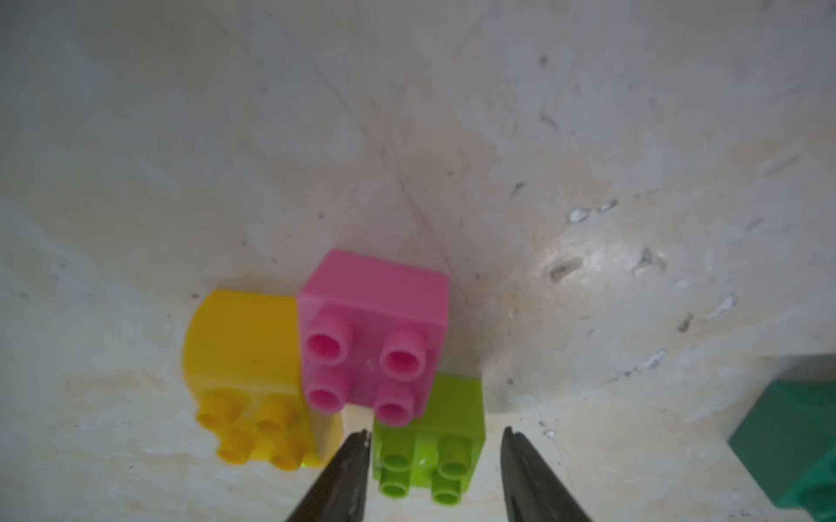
Suppose a detector swapped the horizontal pixel positions of the lime brick at (430, 433) and the yellow brick at (244, 356), with x growing rightward. Would the x-value it gives the lime brick at (430, 433) be too small or too large?
A. too large B. too small
-> B
Tallying items from right to left across the image, does the pink brick at (370, 325) get tallied before the yellow brick at (244, 356)?
A. no B. yes
-> B
